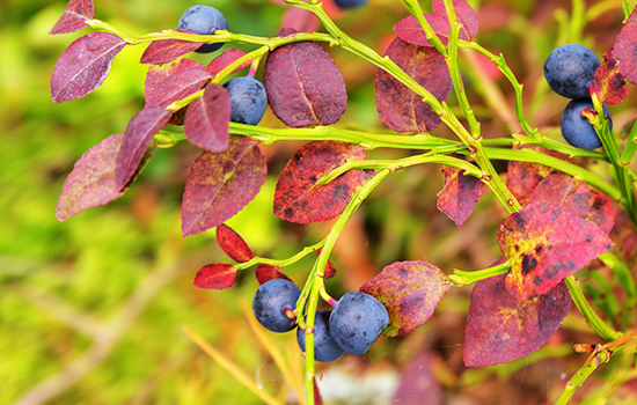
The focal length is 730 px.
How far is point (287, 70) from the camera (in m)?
0.101
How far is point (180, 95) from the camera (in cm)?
9.3
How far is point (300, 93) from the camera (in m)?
0.102
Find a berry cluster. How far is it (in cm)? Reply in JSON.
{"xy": [327, 324], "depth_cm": 10.2}
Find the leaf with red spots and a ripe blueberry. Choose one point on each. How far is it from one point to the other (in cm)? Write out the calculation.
Leaf with red spots: pixel (547, 247), depth ≈ 9.4 cm
Ripe blueberry: pixel (357, 322), depth ≈ 9.4 cm
Offset in the image plane ≈ 2.7 cm
Depth offset = 9.4 - 9.4 = 0.0 cm
Total distance = sqrt(offset in the image plane^2 + depth offset^2) = sqrt(2.7^2 + 0.0^2) = 2.7 cm
